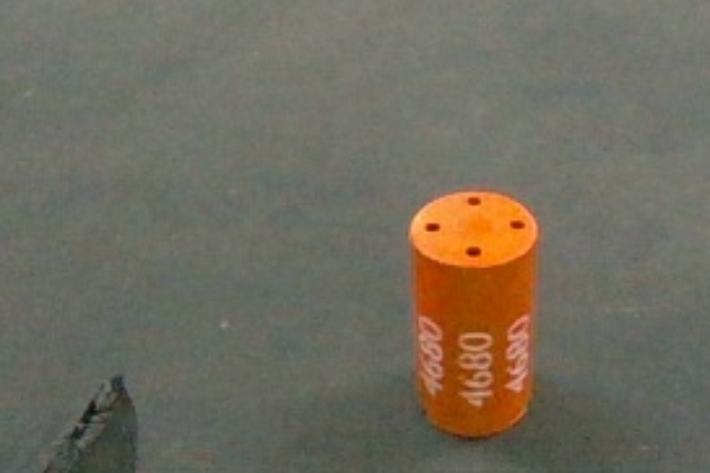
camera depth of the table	75.5 centimetres.
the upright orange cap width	4.1 centimetres.
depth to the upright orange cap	34.8 centimetres.
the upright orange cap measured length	8.8 centimetres.
